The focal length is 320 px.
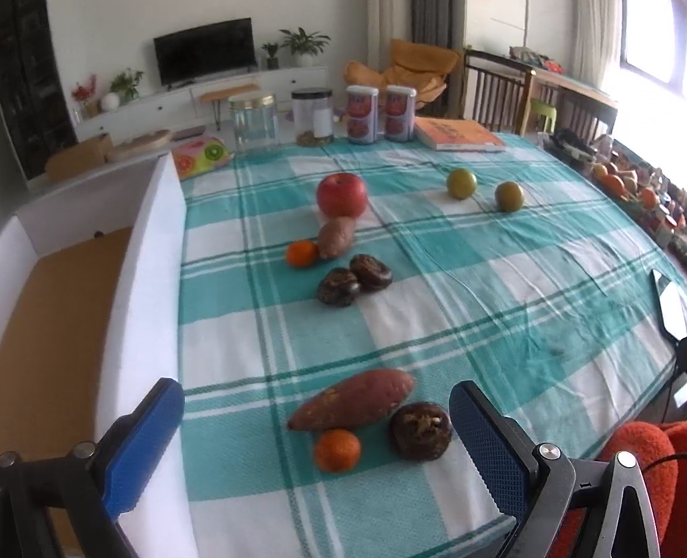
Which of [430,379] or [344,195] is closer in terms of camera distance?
[430,379]

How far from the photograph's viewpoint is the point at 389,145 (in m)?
0.634

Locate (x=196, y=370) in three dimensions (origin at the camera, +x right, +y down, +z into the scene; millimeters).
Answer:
(-131, 82, 257)

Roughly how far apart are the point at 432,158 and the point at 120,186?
0.558 metres

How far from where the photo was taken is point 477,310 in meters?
0.314

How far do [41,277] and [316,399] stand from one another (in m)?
0.460

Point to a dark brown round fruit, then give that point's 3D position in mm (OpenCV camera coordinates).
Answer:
(421,431), at (56, 105, 202)

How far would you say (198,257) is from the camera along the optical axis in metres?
0.368

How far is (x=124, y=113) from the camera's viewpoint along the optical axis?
2.020m

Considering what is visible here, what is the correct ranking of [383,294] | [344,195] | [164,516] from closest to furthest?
[164,516] < [383,294] < [344,195]

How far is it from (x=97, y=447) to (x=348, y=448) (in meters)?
0.168

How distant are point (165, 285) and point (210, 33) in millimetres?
2863

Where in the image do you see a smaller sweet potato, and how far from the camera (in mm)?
[335,236], 345 mm

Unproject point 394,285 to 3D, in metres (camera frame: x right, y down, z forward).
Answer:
(0.055, 0.006, 0.339)

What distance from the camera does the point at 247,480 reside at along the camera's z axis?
0.193 m

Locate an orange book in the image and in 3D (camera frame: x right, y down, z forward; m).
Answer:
(459, 134), at (0.271, -0.332, 0.651)

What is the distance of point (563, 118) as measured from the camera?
2.422 metres

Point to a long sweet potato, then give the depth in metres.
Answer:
(352, 399), 0.213 metres

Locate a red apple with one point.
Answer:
[341,194]

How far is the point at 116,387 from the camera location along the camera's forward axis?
0.137 metres

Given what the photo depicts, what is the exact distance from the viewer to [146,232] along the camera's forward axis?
0.792ft

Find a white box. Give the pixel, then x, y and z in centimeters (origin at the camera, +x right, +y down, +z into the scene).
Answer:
[147,279], at (-15.9, -0.1, 22.7)

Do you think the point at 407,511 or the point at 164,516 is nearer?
the point at 164,516
